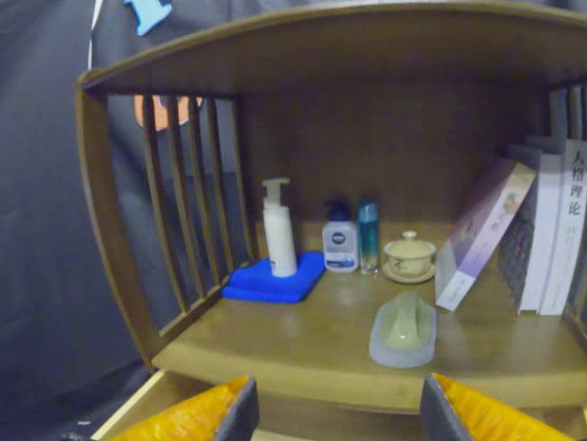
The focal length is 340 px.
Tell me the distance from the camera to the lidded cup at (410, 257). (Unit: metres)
0.494 meters
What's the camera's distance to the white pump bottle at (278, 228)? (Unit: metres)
0.562 meters
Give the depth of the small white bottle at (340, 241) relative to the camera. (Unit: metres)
0.577 meters
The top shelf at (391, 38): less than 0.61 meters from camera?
yes
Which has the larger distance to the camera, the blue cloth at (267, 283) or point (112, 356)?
point (112, 356)
